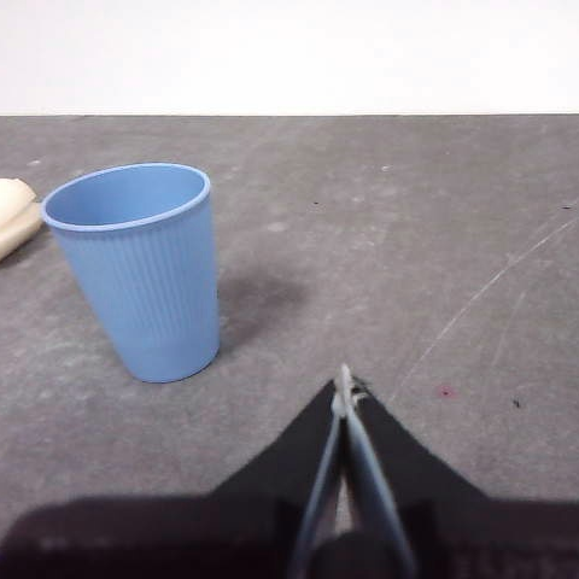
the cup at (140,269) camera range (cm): 26.2
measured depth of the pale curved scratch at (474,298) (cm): 36.7
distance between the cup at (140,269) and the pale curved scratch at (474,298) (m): 0.214
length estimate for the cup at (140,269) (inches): 4.7
